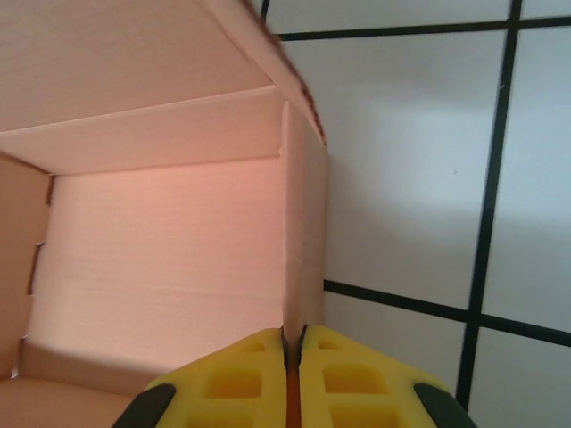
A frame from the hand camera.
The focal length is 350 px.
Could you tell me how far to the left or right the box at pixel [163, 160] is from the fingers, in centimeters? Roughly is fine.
left by 5 cm

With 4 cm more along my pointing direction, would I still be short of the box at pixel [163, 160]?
yes

